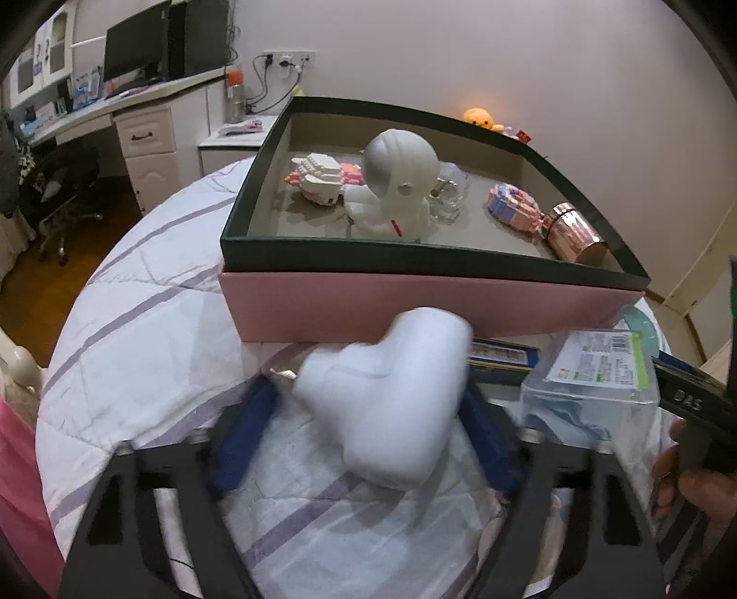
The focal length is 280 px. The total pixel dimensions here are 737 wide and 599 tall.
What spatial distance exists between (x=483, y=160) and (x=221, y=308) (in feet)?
1.038

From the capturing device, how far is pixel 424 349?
83 millimetres

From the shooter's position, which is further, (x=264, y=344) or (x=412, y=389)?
(x=264, y=344)

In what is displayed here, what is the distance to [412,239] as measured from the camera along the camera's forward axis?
0.171 meters

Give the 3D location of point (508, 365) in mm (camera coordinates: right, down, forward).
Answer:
(71, 30, 122)

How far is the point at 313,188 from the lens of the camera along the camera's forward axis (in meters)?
0.172

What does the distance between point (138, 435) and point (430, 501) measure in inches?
4.96

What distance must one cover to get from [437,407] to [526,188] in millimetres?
319

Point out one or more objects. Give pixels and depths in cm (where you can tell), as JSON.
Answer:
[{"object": "clear plastic case", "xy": [594, 383]}, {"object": "pink box", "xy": [414, 290], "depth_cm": 10.8}]

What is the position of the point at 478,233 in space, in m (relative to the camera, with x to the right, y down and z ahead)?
(0.091, -0.055, 0.206)

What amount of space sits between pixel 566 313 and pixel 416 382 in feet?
0.415

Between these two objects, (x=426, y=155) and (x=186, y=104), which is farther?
(x=186, y=104)

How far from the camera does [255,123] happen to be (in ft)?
3.057

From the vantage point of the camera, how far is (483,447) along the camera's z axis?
7.4cm

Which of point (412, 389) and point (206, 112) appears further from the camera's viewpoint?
point (206, 112)

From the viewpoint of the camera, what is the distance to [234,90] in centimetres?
89.2

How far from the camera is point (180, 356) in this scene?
11.1 centimetres

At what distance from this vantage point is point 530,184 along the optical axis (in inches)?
10.71
